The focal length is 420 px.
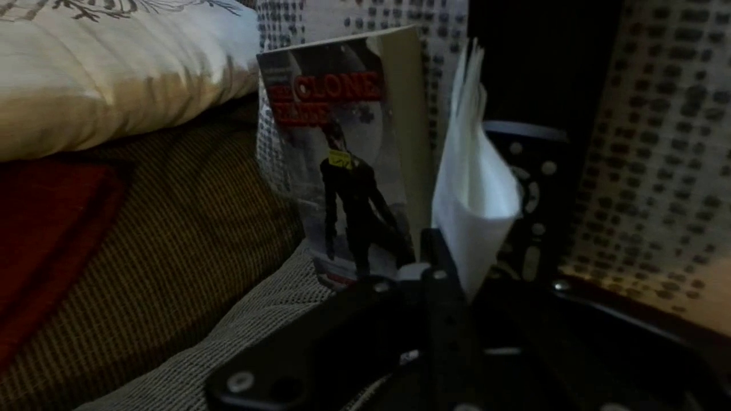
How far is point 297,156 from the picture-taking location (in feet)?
0.903

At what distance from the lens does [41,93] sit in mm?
293

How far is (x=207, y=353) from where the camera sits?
27.5 cm

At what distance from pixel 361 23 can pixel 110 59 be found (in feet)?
0.728

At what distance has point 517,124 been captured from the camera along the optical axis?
0.188 m

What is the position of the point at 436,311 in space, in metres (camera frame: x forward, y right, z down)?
(0.102, 0.017, 0.025)

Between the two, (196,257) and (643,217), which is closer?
(643,217)

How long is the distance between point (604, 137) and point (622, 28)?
0.146 feet

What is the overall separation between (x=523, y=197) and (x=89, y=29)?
36.5 cm

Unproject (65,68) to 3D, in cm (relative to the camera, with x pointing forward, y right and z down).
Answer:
(30.8, -22.2, -10.3)

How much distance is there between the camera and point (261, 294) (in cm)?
34.2

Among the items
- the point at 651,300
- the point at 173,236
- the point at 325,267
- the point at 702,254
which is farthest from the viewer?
the point at 173,236

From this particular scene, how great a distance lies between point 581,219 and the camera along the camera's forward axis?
0.673 feet

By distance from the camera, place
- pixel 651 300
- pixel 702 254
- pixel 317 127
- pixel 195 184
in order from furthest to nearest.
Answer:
pixel 195 184 > pixel 317 127 > pixel 651 300 > pixel 702 254

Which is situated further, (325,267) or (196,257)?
(196,257)

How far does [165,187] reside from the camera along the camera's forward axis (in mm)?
385

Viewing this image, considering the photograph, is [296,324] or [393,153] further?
[393,153]

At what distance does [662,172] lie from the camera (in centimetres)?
17.7

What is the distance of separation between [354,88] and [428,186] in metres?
0.067

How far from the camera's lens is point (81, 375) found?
303mm

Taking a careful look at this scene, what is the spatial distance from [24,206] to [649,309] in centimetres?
40.2

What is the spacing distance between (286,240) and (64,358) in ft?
0.643

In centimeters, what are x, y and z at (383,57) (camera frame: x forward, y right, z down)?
(19.7, 0.8, -7.1)
